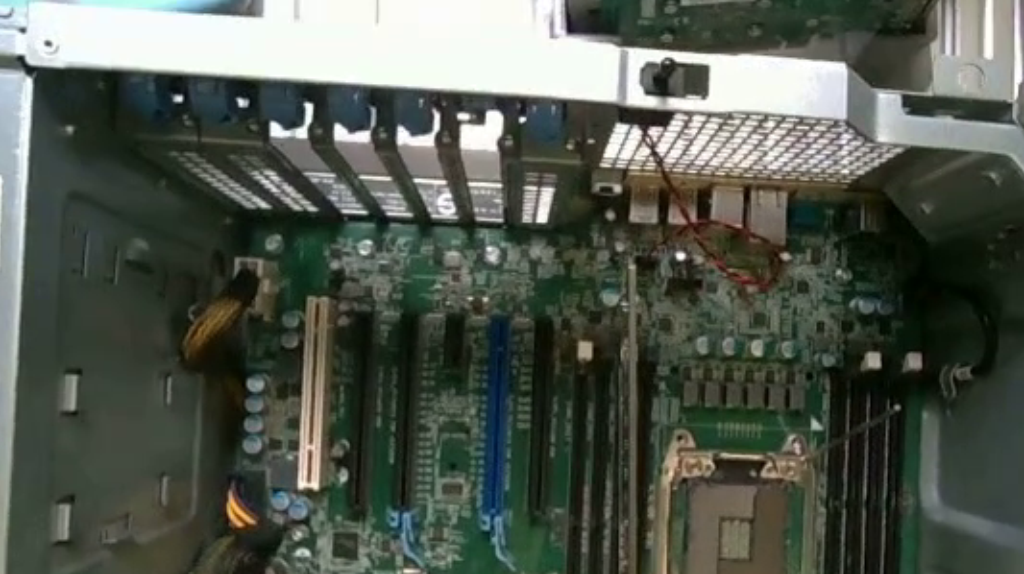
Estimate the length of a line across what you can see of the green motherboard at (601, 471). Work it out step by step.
Real size ≈ 26.8 cm
Edge pixels: (247, 477), (823, 468)
Size in pixels = √((823 - 247)² + (477 - 468)²) = 576 px
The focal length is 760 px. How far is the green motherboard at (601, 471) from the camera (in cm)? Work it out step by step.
Distance from the camera = focal length × real size / size in pixels = 760 × 26.8 / 576 = 35.4 cm
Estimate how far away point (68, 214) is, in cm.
21.7
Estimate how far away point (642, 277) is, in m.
0.362
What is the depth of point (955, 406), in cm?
35.1
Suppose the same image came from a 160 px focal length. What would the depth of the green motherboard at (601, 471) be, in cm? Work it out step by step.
Distance from the camera = focal length × real size / size in pixels = 160 × 26.8 / 576 = 7.4 cm
